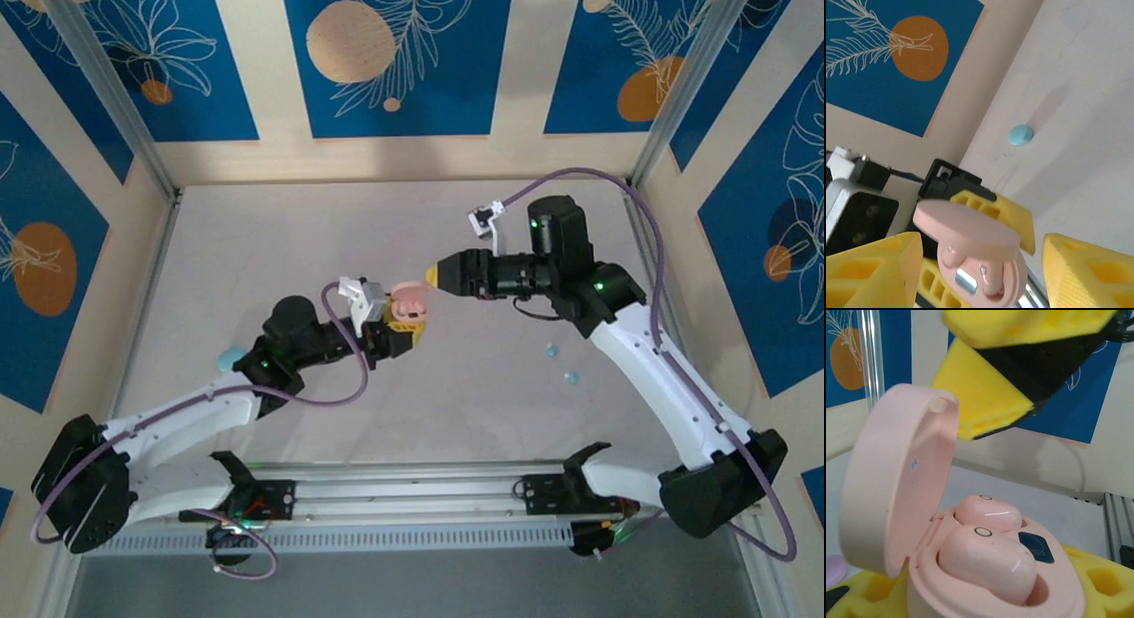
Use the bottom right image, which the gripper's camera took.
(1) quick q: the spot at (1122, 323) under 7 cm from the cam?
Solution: no
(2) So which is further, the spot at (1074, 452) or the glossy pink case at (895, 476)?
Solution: Looks like the spot at (1074, 452).
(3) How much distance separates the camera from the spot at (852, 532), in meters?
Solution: Around 0.052 m.
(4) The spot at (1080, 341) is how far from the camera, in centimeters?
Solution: Looks like 12.1 cm.
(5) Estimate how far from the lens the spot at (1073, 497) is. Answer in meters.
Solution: Roughly 0.677 m from the viewpoint.
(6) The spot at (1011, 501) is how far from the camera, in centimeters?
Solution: 60.1 cm from the camera.
